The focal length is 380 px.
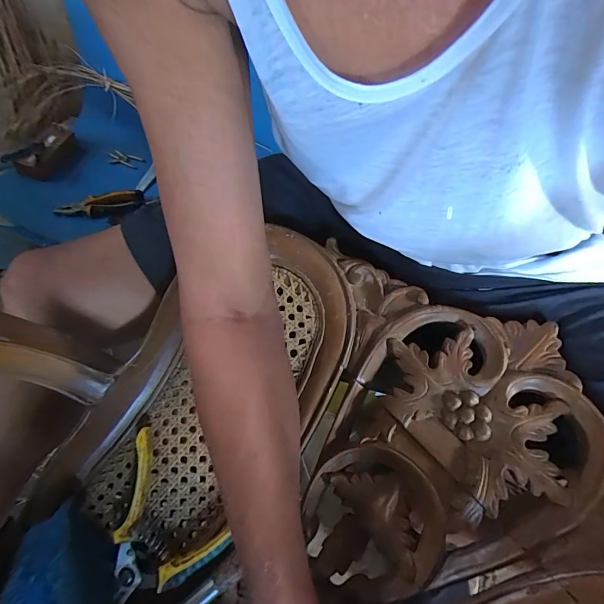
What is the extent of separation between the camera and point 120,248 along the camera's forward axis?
0.416 m

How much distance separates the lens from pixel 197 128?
22.2 centimetres

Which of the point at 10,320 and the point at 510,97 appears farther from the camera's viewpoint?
the point at 10,320

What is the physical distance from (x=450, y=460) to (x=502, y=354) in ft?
0.360

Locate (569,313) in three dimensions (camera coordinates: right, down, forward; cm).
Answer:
(25.7, 1.1, 36.5)

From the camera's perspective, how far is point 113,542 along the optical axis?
0.373m

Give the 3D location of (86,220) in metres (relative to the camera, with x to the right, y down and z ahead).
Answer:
(-0.404, -0.152, 0.714)

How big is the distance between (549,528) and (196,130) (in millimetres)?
390

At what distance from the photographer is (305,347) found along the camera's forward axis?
39.6 centimetres

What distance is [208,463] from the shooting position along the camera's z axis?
38.7 centimetres

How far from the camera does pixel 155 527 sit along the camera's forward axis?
379 mm

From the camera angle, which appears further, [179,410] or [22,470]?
[22,470]

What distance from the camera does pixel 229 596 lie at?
0.357 m

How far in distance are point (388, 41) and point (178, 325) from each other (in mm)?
309

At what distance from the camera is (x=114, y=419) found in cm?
38.6

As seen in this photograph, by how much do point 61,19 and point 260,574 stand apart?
1090 mm

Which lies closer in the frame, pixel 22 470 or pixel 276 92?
pixel 276 92

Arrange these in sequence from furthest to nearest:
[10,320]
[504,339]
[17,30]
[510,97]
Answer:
[17,30]
[504,339]
[10,320]
[510,97]

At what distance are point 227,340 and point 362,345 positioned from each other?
16.2cm

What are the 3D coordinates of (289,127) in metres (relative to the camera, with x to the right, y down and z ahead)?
(-0.008, -0.111, 0.243)

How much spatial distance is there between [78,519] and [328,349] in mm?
284

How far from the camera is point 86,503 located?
1.257 feet

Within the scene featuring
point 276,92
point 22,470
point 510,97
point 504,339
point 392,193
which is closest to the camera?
point 510,97
